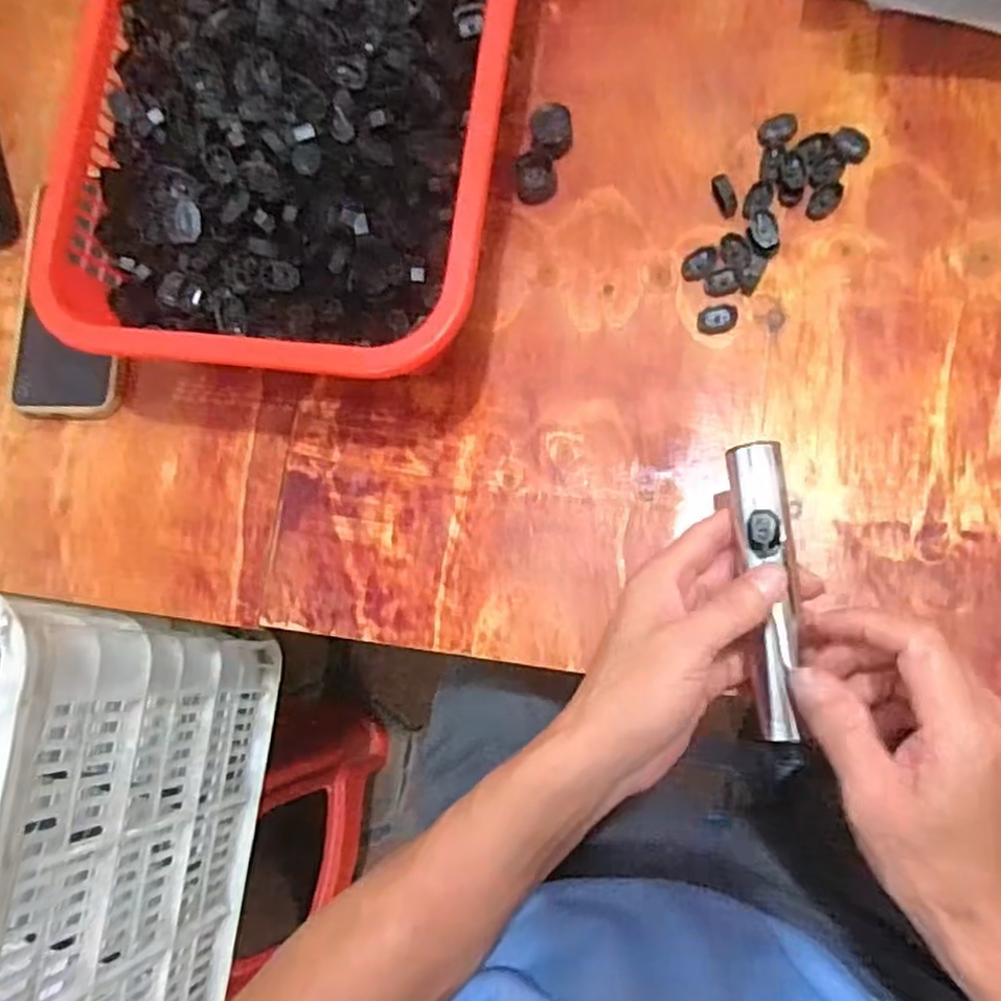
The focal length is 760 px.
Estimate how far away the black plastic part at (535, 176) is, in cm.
46.7
